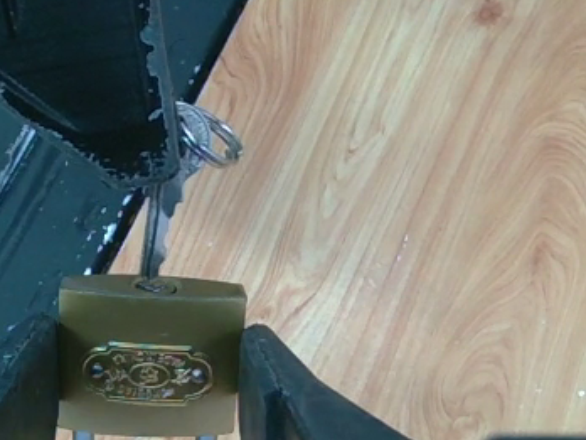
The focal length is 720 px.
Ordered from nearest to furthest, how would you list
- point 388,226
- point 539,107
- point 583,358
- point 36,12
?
point 36,12 → point 583,358 → point 388,226 → point 539,107

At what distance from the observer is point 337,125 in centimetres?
35.3

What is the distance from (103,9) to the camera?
0.11 m

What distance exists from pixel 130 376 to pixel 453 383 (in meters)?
0.22

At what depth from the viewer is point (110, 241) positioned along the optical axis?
0.33 metres

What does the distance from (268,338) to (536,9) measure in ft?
0.97

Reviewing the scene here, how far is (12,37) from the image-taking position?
10.7cm

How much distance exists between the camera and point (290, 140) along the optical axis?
0.35 m

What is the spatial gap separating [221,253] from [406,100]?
11.5cm

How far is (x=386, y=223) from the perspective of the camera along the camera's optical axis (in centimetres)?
33.3

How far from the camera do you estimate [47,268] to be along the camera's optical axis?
1.072 ft

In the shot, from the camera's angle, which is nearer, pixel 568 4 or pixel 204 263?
pixel 204 263

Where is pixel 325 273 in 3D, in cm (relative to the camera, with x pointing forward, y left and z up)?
(32.4, -1.3, -2.4)

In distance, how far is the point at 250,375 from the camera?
4.94 inches

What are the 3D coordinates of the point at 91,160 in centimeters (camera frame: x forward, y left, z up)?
(12.0, 3.4, 1.0)

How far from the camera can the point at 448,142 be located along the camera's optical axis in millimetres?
349

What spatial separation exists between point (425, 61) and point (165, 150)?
265 mm

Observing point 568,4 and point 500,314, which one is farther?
point 568,4

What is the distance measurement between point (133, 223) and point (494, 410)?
0.17 metres

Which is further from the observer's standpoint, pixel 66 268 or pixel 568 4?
pixel 568 4

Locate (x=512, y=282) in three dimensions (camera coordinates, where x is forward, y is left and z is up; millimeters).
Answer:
(322, -91, -27)

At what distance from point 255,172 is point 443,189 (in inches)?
3.36

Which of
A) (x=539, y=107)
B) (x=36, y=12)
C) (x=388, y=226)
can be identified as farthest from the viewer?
(x=539, y=107)
